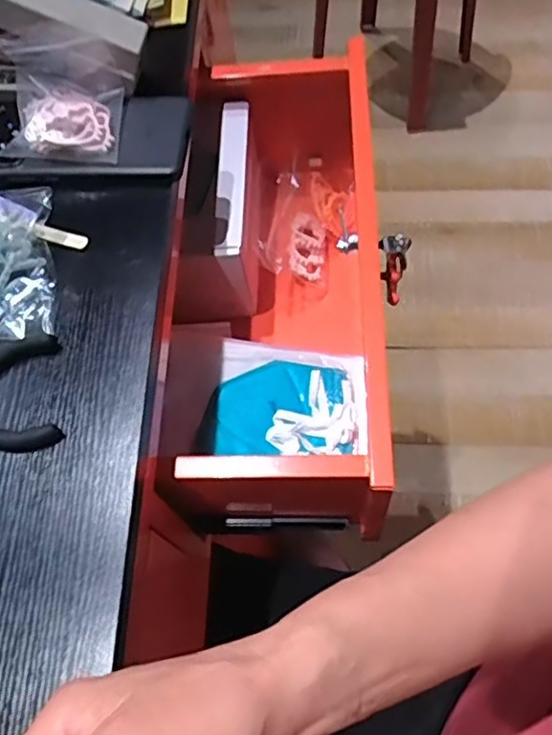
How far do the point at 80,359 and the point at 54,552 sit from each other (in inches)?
4.44

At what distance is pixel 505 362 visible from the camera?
45.04 inches

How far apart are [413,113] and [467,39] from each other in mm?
243

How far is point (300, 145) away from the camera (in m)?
0.65

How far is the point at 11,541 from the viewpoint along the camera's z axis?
0.33 m

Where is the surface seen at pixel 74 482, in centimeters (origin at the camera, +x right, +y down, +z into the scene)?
(-11.0, 6.2, 34.3)

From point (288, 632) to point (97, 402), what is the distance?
17.9 centimetres

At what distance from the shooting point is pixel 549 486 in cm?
31.5

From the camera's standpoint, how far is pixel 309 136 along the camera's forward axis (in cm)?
63.8

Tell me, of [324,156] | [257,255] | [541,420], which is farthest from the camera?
[541,420]

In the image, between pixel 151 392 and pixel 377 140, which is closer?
pixel 151 392

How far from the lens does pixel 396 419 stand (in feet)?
3.67

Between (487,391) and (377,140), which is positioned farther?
(377,140)

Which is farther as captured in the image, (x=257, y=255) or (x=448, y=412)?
(x=448, y=412)

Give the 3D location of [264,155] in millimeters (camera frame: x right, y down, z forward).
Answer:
(-11, -211, 631)

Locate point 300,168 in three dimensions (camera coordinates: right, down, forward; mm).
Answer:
(26, -205, 654)

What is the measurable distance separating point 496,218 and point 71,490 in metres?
1.15

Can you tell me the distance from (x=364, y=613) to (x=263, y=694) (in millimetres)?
55

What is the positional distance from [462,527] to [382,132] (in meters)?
1.17

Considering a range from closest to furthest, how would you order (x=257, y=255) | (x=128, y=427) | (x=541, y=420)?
1. (x=128, y=427)
2. (x=257, y=255)
3. (x=541, y=420)

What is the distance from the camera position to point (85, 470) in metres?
0.34

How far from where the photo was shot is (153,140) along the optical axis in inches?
17.29

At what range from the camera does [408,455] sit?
108.5 cm
